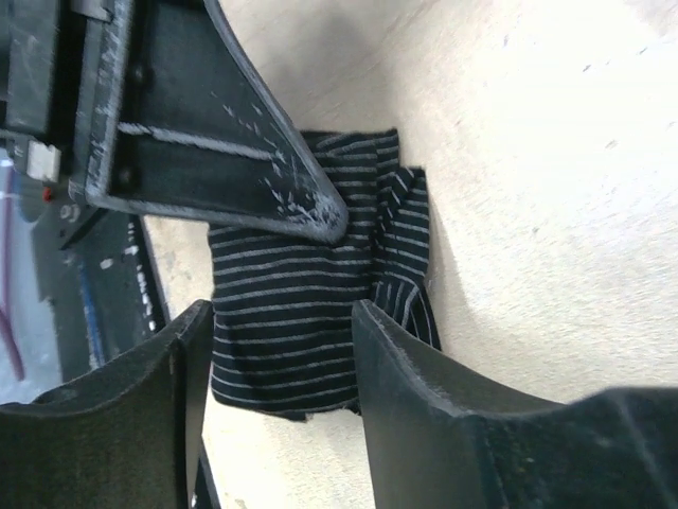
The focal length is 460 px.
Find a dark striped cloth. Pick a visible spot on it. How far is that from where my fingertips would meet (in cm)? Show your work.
Where the fingertips would meet: pixel (283, 309), depth: about 15.0 cm
Dark striped cloth: pixel (290, 281), depth: about 16.6 cm
Ahead = object depth - fingertip depth = 16.6 - 15.0 = 1.6 cm
Right of the fingertips: about 0.2 cm
Down from the fingertips: about -0.8 cm
Straight-line distance = sqrt(ahead^2 + right^2 + down^2) = sqrt(1.6^2 + 0.2^2 + (-0.8)^2) = 1.8 cm
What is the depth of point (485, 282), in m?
0.156
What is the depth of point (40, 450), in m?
0.049
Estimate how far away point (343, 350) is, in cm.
16.6
